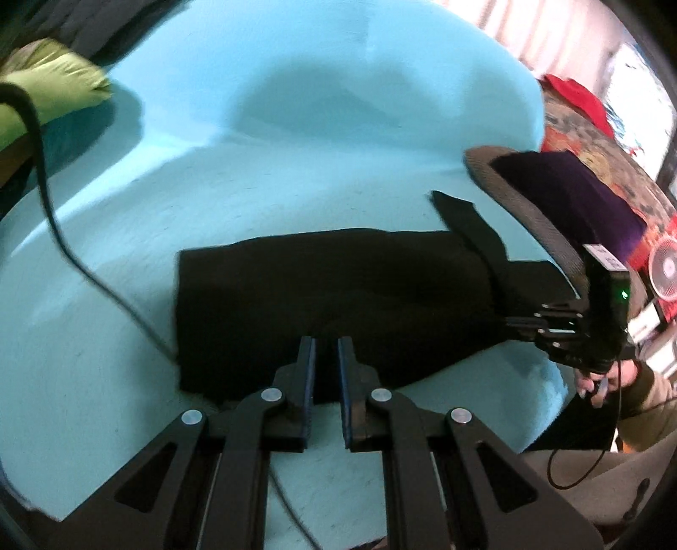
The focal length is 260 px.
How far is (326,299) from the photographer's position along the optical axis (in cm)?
19.0

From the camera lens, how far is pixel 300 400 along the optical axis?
0.256 ft

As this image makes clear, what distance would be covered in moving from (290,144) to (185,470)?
0.53 metres

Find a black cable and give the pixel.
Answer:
(64, 237)

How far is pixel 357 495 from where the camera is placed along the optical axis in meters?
0.12

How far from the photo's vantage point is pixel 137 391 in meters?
0.13

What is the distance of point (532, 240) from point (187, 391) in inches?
26.66

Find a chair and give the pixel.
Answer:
[567, 191]

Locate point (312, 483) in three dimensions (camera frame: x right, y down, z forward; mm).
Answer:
(-9, 126, 125)

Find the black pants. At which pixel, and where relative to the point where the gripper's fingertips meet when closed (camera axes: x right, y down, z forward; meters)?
(339,292), offset (0.010, -0.024, 0.067)

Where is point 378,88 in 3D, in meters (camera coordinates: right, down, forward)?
(0.113, -0.413, 0.451)

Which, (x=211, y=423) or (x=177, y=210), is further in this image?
(x=177, y=210)

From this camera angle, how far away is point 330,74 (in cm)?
40.9

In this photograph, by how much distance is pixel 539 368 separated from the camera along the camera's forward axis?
21.7 cm

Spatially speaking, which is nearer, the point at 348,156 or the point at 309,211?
the point at 309,211

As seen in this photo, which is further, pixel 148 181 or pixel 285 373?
pixel 148 181

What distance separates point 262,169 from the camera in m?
0.37

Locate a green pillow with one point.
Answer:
(51, 93)

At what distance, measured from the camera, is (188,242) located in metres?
0.23

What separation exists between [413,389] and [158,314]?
0.682 feet

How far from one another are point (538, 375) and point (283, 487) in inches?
11.33
